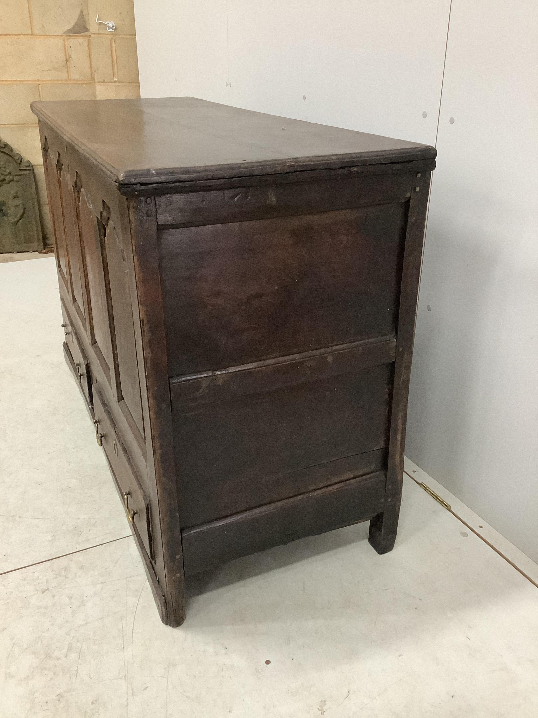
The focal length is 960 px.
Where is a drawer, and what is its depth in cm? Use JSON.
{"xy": [123, 472], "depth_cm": 218.7}
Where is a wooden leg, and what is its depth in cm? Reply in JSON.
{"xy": [384, 529], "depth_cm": 213.8}
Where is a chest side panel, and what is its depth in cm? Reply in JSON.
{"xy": [281, 339], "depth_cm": 183.1}
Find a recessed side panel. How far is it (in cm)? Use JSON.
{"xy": [280, 286], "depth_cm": 178.9}
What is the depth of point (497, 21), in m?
1.958
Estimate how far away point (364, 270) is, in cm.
185.8
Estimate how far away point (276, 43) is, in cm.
284.2
